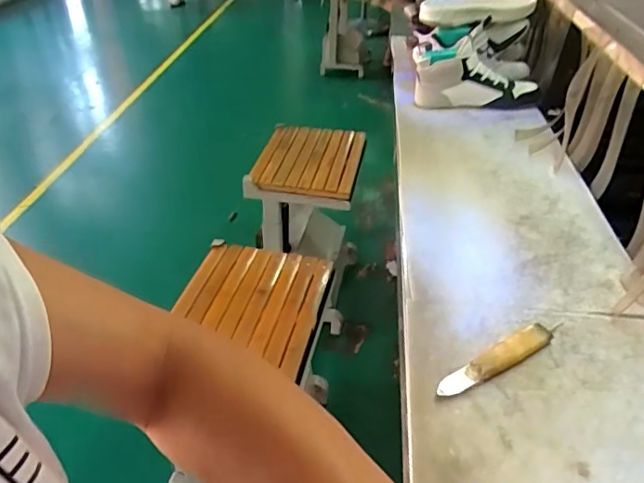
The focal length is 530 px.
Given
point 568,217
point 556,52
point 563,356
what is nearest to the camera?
point 563,356

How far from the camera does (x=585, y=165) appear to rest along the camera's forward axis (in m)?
0.974

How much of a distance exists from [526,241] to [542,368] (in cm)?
24.5

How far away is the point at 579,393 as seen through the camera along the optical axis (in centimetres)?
58.7

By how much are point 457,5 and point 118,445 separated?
49.88 inches

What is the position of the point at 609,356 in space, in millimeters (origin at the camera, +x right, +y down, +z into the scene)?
(324, 130, 626)

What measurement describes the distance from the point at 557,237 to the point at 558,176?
18.6cm

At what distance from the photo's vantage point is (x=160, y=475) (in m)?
1.173

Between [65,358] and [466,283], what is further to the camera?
[466,283]

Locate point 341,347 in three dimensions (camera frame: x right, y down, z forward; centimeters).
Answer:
(5.9, 33.1, 165.2)

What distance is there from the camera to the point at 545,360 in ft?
2.012

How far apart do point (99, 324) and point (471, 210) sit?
687 mm

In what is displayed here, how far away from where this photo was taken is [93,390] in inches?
12.80

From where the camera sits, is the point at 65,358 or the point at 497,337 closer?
the point at 65,358

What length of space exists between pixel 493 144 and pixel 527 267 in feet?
1.256

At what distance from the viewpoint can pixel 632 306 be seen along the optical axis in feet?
2.227

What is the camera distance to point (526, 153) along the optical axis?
1031 millimetres

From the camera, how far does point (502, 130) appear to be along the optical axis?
1.102m

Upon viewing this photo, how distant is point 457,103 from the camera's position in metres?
1.214

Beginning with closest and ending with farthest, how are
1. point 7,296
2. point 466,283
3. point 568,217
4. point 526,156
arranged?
point 7,296
point 466,283
point 568,217
point 526,156

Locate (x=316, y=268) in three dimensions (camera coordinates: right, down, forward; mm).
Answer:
(-14, 60, 1165)

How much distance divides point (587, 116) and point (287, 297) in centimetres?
63.7
